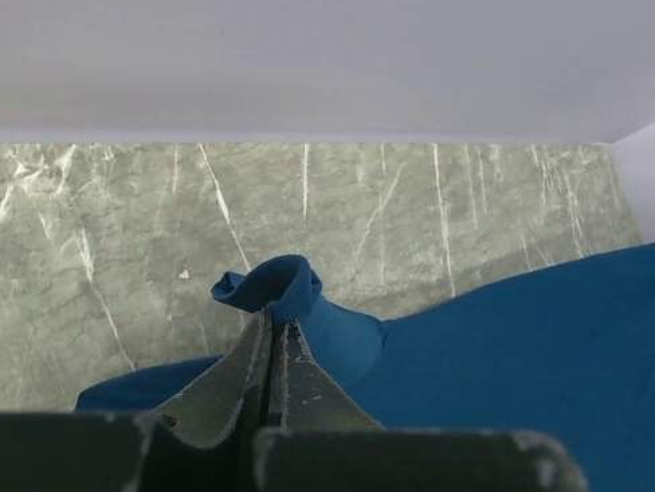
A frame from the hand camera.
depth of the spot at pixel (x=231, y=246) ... 36.1 cm
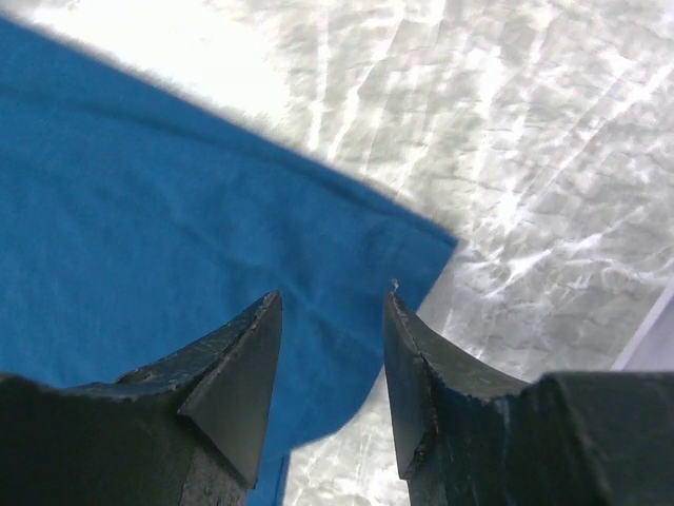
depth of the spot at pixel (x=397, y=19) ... 17.3 cm
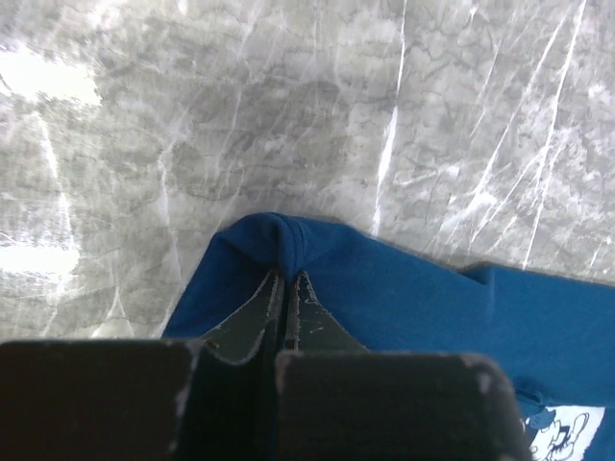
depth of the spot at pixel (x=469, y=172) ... 18.4 cm
